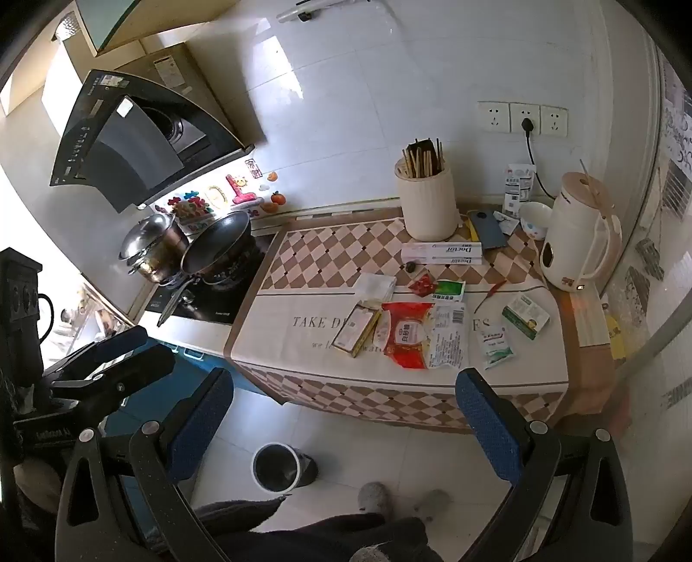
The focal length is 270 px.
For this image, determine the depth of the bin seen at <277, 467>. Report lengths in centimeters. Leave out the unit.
94.9
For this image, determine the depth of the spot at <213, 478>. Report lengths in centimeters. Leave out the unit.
106.7
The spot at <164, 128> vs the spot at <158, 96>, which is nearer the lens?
spot at <158, 96>
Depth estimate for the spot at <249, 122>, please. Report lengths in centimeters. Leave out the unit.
66.5
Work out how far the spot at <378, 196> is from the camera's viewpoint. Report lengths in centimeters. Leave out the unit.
79.0
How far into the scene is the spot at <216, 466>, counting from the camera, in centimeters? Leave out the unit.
112.0
